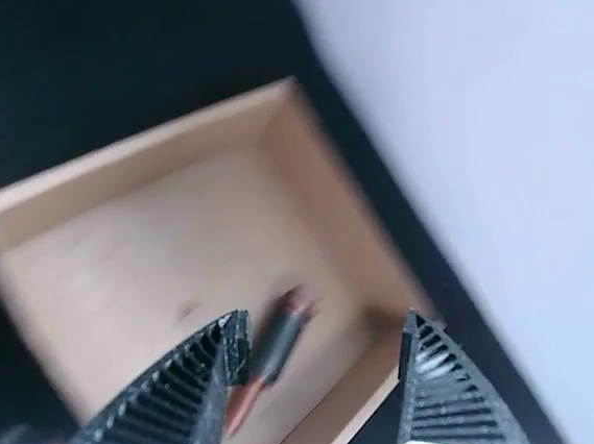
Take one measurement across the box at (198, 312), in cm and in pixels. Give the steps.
Actual size ≈ 17.3 cm
Opposite edges: (63, 395), (367, 209)
Apparent size = √((367 − 63)² + (395 − 209)²) = 356 px
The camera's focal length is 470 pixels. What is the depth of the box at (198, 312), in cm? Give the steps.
Distance from the camera = focal length × actual size / apparent size = 470 × 17.3 / 356 = 22.8 cm
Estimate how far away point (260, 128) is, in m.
0.254
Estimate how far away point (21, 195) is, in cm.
16.1
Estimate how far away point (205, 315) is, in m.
0.218
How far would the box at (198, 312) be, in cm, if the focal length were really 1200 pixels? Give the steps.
Distance from the camera = focal length × actual size / apparent size = 1200 × 17.3 / 356 = 58.3 cm
